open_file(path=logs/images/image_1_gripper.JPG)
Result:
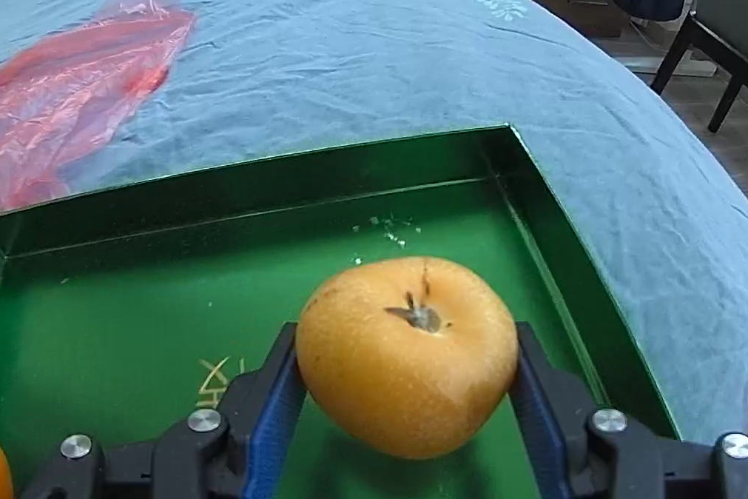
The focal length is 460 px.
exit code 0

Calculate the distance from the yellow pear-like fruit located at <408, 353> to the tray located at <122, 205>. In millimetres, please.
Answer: about 177 millimetres
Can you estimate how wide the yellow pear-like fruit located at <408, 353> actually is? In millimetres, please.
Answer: about 50 millimetres
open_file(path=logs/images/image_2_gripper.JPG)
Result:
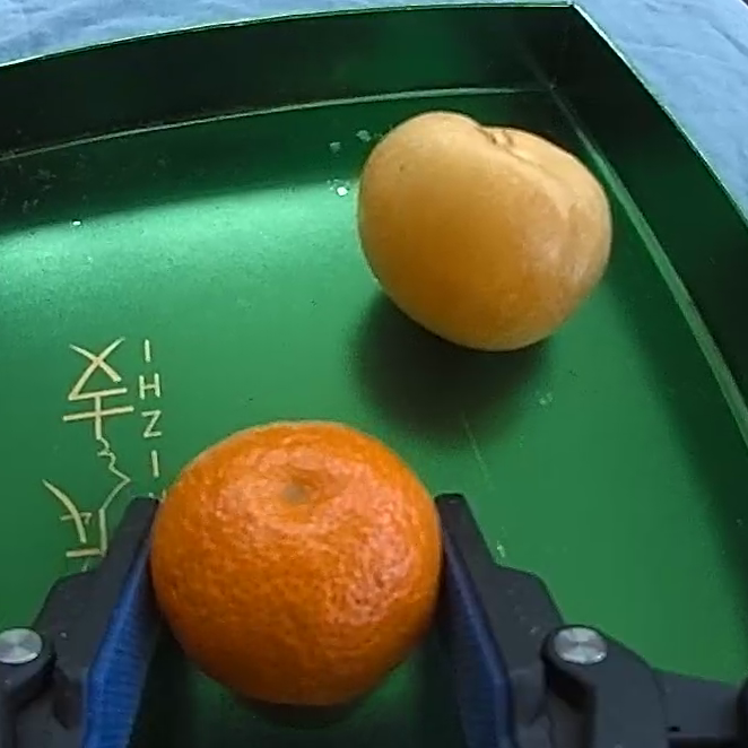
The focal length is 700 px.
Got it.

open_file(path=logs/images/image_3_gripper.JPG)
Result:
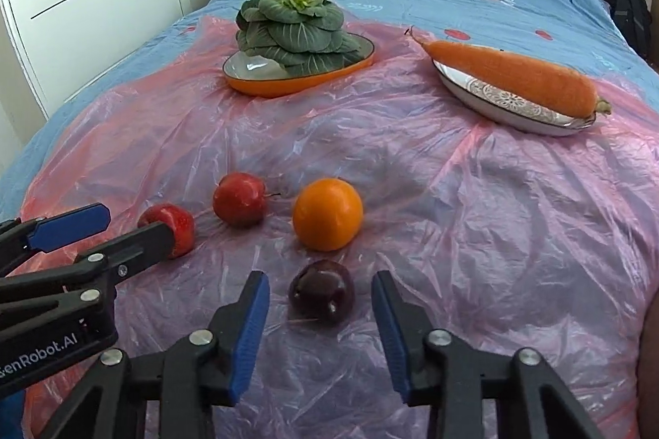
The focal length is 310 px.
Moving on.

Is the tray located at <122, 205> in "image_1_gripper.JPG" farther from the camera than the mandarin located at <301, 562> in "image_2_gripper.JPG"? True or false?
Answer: true
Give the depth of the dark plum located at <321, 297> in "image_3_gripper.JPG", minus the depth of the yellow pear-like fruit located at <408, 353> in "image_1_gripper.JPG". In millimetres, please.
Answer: 40 millimetres
